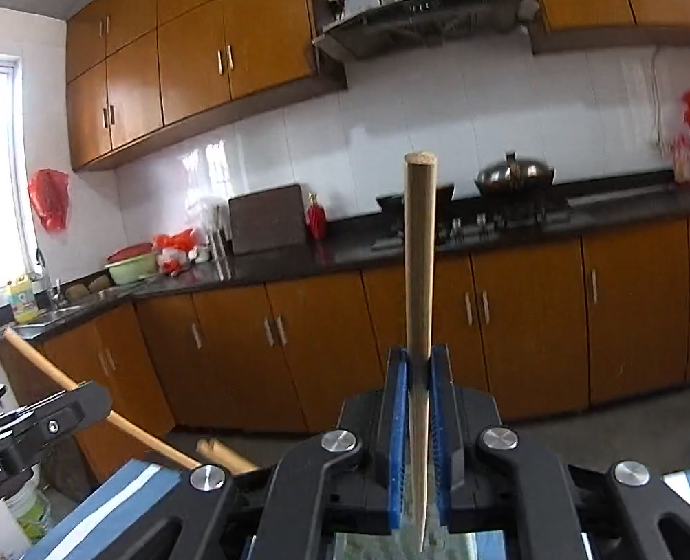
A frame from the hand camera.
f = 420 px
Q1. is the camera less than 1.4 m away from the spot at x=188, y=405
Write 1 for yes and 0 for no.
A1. 0

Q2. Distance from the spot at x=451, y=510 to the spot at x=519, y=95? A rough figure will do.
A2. Just about 2.0 m.

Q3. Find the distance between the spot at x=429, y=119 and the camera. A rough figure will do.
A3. Around 1.8 m.

